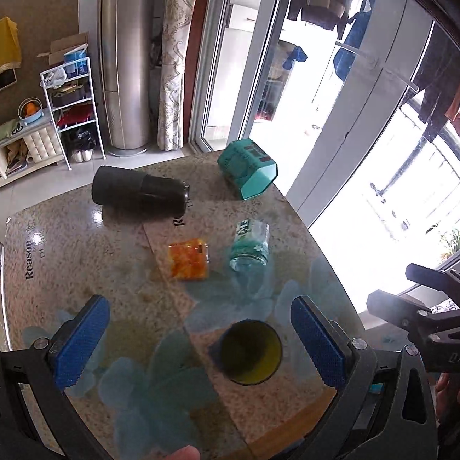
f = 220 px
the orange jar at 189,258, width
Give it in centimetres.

Just about 5.8 centimetres.

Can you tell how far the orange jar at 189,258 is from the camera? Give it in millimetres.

315 millimetres or so.

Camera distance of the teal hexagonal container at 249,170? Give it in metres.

That's 0.396 metres.

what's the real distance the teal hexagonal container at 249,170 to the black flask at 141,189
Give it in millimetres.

Just about 203 millimetres.

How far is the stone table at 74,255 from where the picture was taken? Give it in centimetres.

Roughly 35.1 centimetres from the viewpoint.

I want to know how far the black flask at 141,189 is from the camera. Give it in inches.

Estimated at 14.2 inches.

